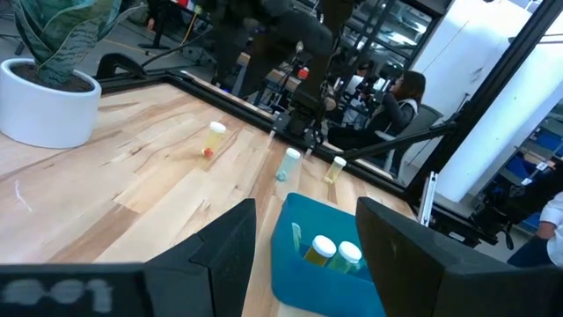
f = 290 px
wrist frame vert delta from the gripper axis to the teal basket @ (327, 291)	17.9 cm down.
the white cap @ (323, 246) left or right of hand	Right.
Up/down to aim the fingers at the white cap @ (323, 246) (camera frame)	Down.
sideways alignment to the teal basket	3.6 cm right.
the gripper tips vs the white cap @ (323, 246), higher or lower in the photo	Higher.
